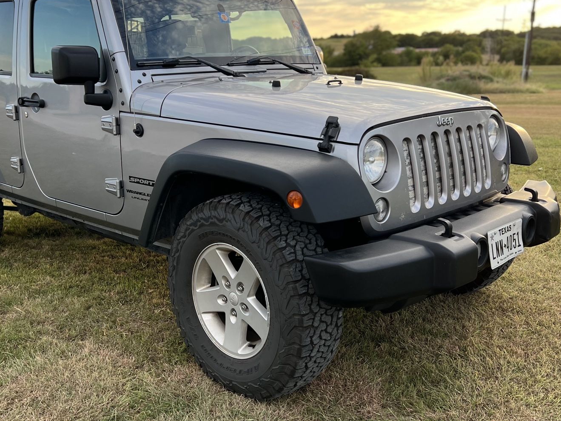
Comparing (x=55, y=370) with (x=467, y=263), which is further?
(x=55, y=370)

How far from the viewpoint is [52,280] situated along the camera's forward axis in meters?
4.41

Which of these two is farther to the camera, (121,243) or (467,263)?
(121,243)

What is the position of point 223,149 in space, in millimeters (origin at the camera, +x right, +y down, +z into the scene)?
(-262, -279, 2829)

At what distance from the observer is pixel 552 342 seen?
3.55m

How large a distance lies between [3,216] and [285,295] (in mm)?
3406

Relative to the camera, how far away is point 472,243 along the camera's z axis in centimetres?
270

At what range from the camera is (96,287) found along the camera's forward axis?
4294 mm

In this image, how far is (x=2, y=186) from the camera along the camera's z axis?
4.50 m

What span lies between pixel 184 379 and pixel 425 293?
1258mm

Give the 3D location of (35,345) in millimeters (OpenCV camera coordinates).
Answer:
(-1356, 748, 3419)

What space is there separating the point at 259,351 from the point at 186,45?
1.85m

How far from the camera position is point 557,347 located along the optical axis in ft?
11.4

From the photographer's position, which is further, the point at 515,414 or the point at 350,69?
the point at 350,69

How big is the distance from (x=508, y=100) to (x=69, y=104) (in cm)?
2218

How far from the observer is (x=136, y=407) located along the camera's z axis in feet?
9.35

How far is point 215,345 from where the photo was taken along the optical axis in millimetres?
3039

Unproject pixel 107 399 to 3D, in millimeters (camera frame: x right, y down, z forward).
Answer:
(-807, 877, 2898)

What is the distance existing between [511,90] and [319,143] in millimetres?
26804

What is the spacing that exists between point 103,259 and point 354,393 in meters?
2.57

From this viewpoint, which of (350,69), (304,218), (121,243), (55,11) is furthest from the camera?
(350,69)

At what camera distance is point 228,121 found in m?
2.92

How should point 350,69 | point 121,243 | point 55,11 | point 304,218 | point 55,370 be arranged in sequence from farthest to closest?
1. point 350,69
2. point 121,243
3. point 55,11
4. point 55,370
5. point 304,218
